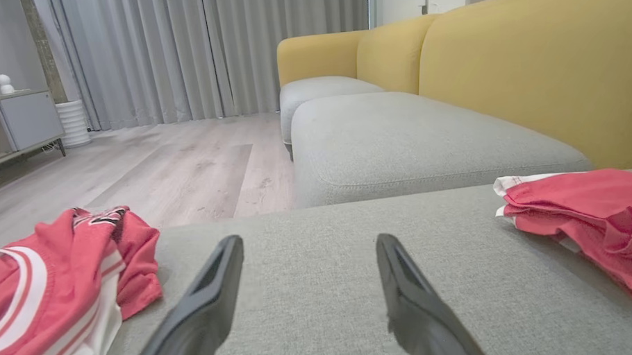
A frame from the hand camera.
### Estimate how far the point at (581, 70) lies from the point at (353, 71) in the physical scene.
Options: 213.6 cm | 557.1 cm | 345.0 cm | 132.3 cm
213.6 cm

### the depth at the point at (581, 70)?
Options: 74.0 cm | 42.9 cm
74.0 cm

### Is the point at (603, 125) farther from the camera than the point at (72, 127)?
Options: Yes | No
No

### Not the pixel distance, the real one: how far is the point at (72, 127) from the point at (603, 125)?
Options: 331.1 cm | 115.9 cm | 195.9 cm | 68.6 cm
331.1 cm

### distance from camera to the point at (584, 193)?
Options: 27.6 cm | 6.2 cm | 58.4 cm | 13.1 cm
27.6 cm

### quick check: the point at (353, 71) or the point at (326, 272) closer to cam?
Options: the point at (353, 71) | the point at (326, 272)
the point at (326, 272)

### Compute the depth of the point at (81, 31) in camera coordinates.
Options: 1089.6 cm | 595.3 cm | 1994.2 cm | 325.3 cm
325.3 cm

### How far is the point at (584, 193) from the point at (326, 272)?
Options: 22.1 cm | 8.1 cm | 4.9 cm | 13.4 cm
22.1 cm

